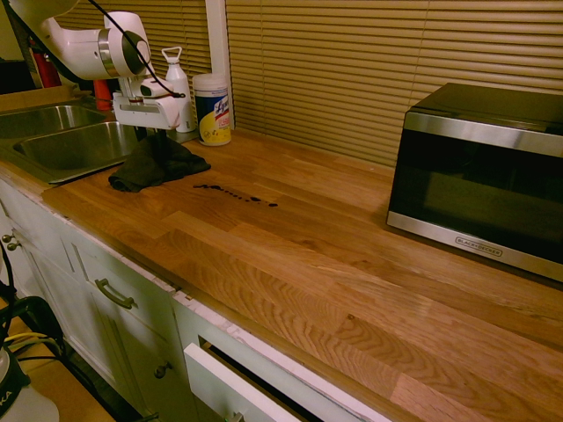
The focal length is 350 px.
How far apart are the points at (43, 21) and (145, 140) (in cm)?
38.0
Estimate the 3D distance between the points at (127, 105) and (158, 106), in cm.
12.0
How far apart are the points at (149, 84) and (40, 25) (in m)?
0.241
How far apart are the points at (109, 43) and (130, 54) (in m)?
0.041
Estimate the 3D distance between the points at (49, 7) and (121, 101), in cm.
36.6
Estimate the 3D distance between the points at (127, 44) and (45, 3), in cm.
19.2
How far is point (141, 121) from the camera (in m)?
0.873
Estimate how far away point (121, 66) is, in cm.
70.6
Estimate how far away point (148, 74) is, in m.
0.814
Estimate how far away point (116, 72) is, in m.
0.717
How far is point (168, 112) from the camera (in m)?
0.817
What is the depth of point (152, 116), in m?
0.844
